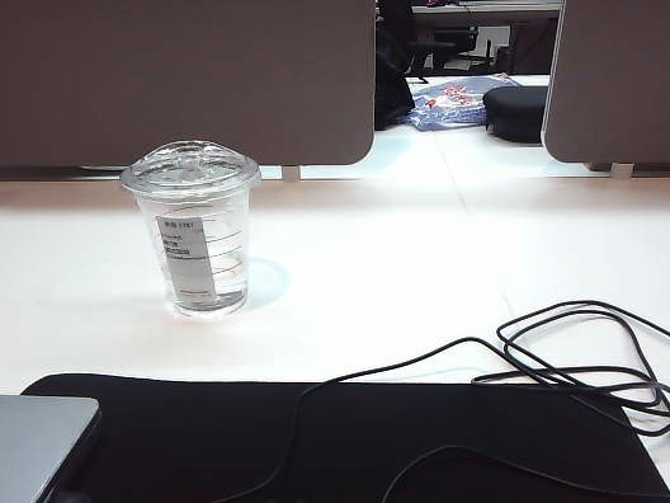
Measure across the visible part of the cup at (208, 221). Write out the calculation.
True size: about 12.9 cm
Opposite edges: (176, 142), (242, 303)
Apparent size = sqrt((242 - 176)^2 + (303 - 142)^2) = 174 px
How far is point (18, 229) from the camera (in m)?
0.601
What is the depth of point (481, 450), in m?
0.310
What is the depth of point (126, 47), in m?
0.630
